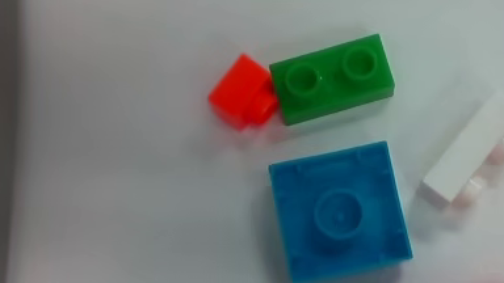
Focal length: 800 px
If the arm slides the blue block at [339, 208] to the left in the image, does that move it away from or toward the white block at [482, 136]?
Answer: away from
Printing this photo line by line beginning at the top, would the blue block at [339, 208] start printing later than the green block at [348, 75]?
Answer: yes
If the photo were flipped upside down, which of the green block at [348, 75] or the blue block at [339, 208] would end up nearer the top edge?
Answer: the blue block
If the two objects switched spots, which would shift right in the camera's view, the white block at [482, 136] or the blue block at [339, 208]?
Answer: the blue block
